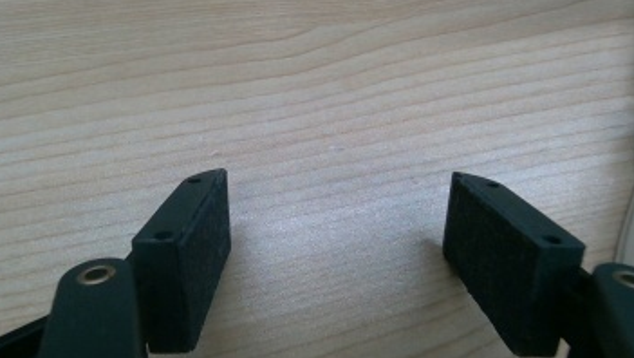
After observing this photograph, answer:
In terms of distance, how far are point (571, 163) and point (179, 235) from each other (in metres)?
0.169

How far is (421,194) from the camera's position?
158mm

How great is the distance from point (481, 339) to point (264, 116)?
0.372ft

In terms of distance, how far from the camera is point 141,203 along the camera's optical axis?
0.142 m

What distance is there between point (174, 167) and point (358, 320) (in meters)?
0.088

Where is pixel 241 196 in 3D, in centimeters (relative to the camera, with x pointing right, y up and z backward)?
(-2.9, -0.6, -14.7)

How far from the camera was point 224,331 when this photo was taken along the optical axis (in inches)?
4.91

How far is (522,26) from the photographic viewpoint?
0.202 m

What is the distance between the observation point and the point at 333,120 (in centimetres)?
16.8

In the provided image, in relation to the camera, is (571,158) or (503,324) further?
(571,158)

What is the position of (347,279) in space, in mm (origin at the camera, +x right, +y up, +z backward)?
(11, -36, -141)

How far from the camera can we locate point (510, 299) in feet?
0.266

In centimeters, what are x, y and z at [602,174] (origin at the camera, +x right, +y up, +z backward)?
(12.1, 0.2, -17.0)

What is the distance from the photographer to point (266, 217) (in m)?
0.146

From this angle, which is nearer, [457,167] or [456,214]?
[456,214]

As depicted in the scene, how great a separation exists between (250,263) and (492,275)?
3.16 inches

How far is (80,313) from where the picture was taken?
0.054 m

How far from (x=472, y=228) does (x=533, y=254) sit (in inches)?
0.88

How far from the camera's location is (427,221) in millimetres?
153

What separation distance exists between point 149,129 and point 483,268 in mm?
129

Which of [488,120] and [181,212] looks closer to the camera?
[181,212]

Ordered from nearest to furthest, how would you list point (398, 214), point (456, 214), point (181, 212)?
point (181, 212), point (456, 214), point (398, 214)

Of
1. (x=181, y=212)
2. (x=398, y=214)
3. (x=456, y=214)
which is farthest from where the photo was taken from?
(x=398, y=214)
